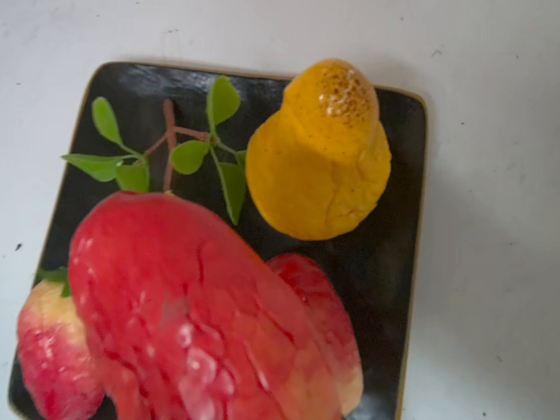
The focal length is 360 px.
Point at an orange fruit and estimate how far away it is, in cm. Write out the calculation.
Pixel: (317, 154)
Opposite edges: (274, 227), (373, 87)
Span in pixels = sqrt((373 - 274)**2 + (227 - 87)**2) = 171 px
Real span ~ 7.1 cm
Depth = focal length * real span / span in pixels = 360 * 7.1 / 171 = 14.9 cm
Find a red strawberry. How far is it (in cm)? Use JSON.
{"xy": [205, 347], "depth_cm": 6.2}
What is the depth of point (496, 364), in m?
0.178
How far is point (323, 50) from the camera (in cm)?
22.3
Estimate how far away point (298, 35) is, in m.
0.228
